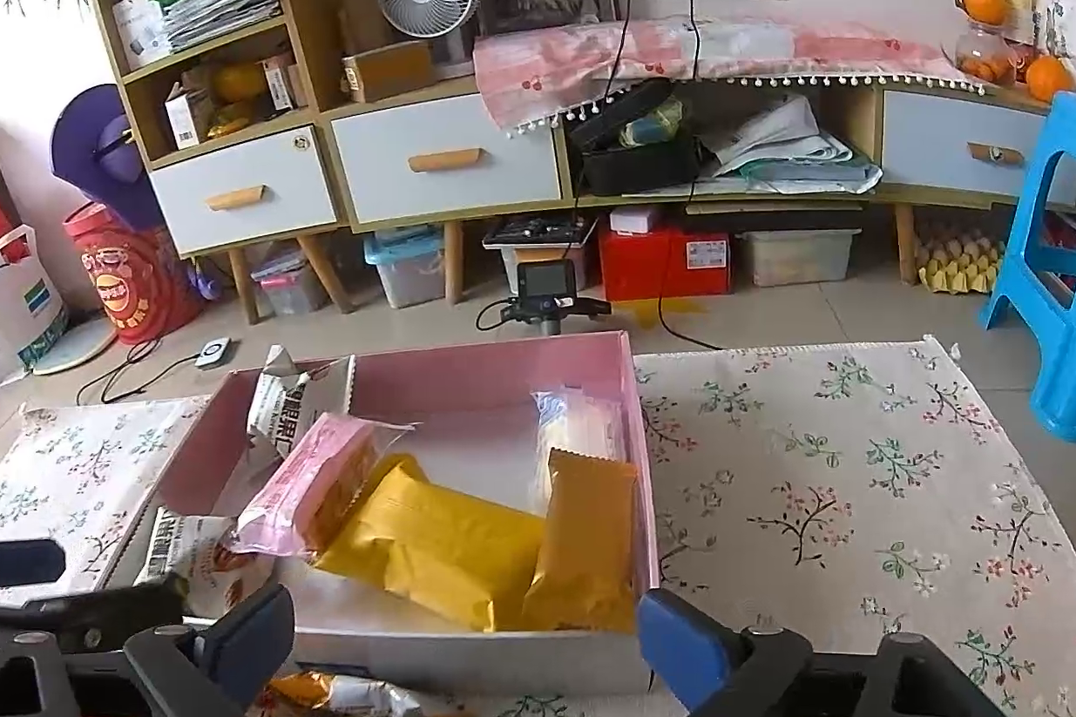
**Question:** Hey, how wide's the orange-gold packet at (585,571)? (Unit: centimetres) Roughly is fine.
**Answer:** 4 cm

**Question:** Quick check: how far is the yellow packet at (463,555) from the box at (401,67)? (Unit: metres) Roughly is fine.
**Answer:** 0.96 m

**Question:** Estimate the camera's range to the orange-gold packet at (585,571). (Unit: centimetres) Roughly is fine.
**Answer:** 23 cm

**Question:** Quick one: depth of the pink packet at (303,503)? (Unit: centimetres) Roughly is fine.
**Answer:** 28 cm

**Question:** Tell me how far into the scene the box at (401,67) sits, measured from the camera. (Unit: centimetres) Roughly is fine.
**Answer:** 94 cm

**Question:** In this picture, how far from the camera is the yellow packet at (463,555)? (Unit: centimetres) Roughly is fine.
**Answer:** 26 cm

